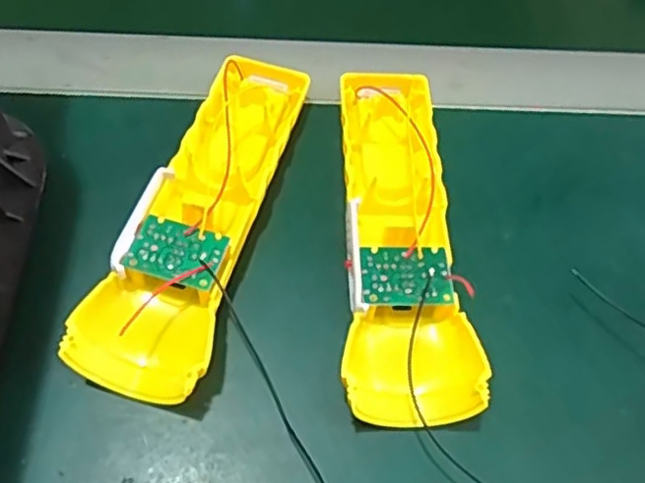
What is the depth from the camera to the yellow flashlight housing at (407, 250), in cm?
28.0
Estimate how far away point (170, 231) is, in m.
0.27
